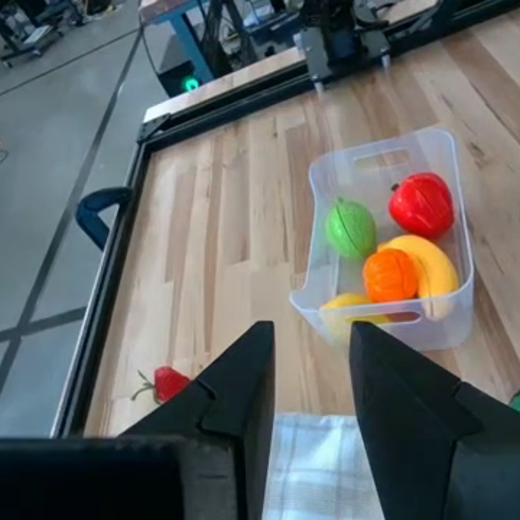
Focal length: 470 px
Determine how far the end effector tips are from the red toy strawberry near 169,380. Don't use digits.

thirty-seven centimetres

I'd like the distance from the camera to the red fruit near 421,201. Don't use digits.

forty-two centimetres

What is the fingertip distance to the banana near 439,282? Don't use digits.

thirty centimetres

